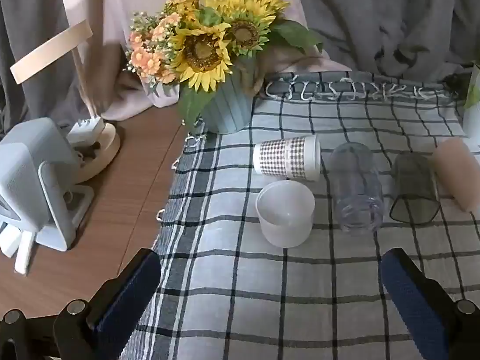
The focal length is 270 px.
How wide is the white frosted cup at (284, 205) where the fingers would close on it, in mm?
63
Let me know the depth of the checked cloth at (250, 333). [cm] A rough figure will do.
26
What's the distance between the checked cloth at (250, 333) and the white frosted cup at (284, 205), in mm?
155
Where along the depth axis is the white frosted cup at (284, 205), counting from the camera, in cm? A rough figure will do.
32
